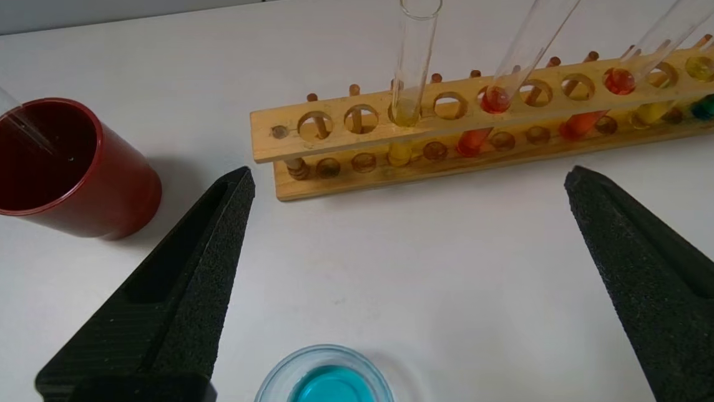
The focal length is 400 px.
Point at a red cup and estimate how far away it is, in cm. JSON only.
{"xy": [59, 167], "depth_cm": 30.4}
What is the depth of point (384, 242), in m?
0.324
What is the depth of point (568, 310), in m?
0.305
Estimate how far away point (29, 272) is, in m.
0.316
